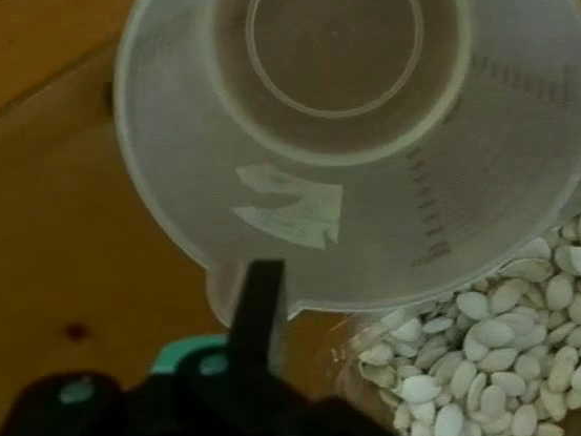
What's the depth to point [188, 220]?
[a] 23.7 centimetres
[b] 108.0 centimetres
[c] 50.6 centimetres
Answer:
[a]
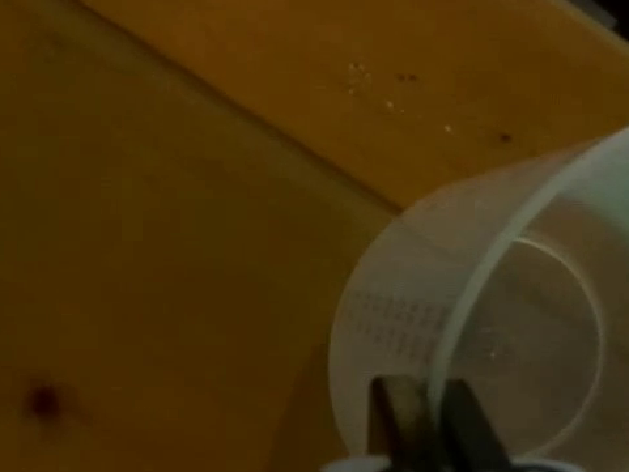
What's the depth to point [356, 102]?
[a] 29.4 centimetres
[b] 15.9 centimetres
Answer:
[a]
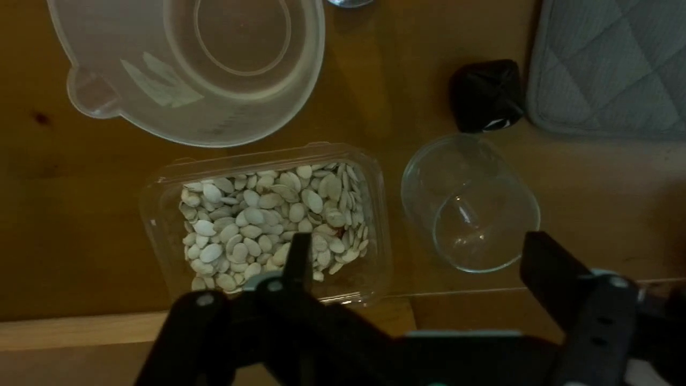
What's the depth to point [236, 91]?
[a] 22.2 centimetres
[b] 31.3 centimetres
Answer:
[b]
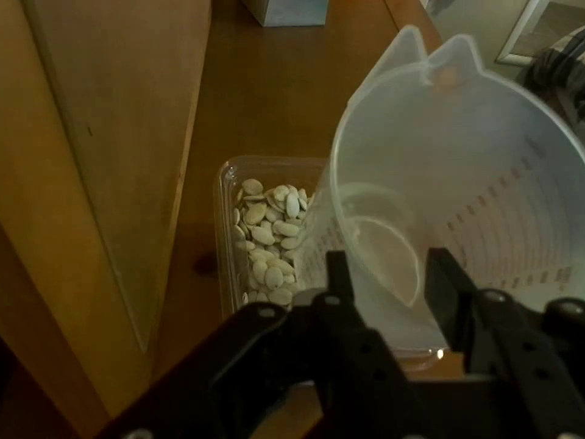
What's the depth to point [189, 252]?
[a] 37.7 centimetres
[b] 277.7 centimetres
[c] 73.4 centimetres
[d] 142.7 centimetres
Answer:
[a]
